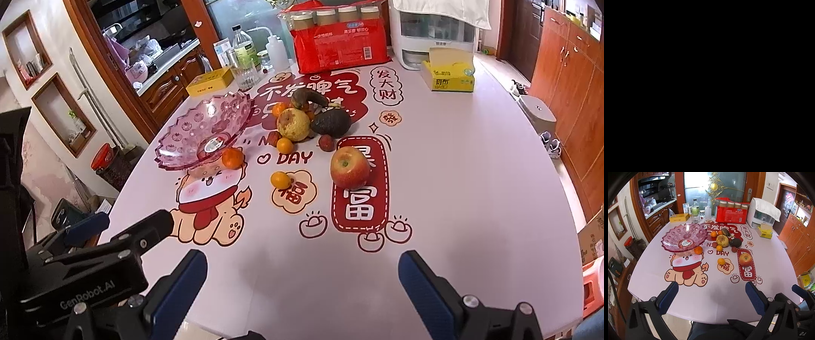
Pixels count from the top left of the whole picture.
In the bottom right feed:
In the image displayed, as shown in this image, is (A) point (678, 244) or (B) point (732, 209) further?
(B) point (732, 209)

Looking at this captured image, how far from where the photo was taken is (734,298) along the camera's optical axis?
287 mm

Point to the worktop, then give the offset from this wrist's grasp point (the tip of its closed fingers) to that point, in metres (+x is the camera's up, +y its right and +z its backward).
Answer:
(650, 282), offset (-0.078, -0.303, -0.175)

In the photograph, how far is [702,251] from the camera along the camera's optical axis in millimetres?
435

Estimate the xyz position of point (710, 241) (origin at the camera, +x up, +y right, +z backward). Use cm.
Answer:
(11.1, -0.2, -48.5)

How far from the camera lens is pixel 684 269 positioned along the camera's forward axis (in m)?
0.362

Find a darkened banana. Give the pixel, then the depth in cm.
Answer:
[725,231], 42.4 cm

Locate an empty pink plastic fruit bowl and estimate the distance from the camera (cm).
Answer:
(684, 237), 50.2 cm

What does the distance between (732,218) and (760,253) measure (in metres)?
0.387

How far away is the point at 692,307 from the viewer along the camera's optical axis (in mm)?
261

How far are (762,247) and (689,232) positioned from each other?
1.723 ft

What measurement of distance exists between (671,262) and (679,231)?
0.781 ft

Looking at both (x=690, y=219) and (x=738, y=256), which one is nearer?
(x=738, y=256)

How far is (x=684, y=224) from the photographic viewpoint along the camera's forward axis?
49.6 cm

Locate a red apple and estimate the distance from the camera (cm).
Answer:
[745,260], 35.0 cm

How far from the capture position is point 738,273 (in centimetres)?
35.8

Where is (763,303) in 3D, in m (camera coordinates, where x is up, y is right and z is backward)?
(-0.045, 0.054, -0.060)

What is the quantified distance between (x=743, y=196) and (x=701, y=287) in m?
0.860

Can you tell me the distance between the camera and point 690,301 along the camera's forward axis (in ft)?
0.903

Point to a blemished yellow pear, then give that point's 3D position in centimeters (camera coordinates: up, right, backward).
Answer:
(722,241), at (9.9, 6.0, -41.4)

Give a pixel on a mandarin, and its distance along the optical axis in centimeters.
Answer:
(698, 250), 39.8 centimeters

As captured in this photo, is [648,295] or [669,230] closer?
[648,295]

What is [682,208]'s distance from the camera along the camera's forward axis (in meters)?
0.699
